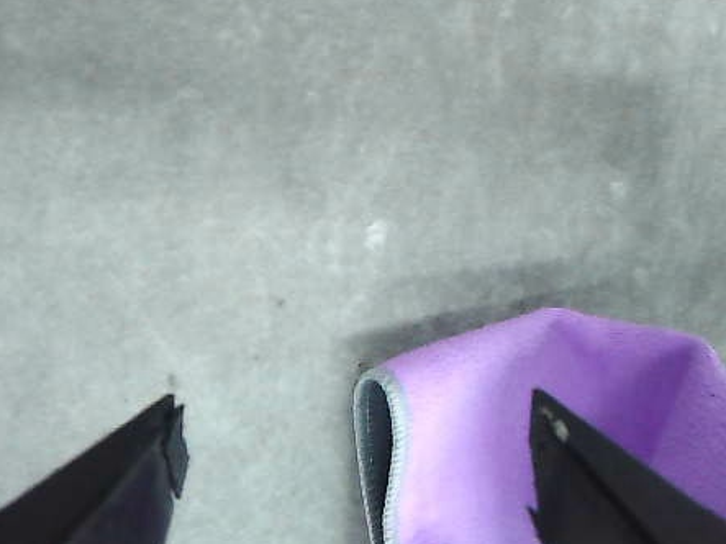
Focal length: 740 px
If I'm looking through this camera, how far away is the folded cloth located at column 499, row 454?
29.0 centimetres
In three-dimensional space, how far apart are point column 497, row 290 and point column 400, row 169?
7.0 centimetres
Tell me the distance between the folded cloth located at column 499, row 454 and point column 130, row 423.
20.2 centimetres
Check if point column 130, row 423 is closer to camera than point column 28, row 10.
Yep
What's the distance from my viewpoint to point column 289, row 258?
25.3 centimetres
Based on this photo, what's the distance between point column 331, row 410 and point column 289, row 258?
6.0 centimetres
